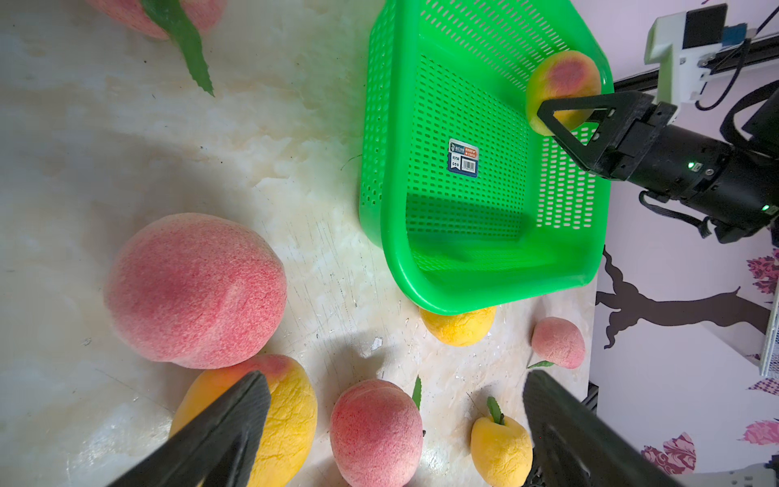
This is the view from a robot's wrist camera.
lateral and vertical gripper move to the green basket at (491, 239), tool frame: Right 13.2 centimetres / down 8.0 centimetres
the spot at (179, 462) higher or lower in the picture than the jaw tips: Lower
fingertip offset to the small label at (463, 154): Right 8.4 centimetres / up 2.4 centimetres / forward 25.8 centimetres
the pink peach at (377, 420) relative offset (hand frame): Left 1.1 centimetres / down 11.7 centimetres / forward 5.9 centimetres
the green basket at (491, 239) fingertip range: 30.1 centimetres
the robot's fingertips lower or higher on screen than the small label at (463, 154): Lower
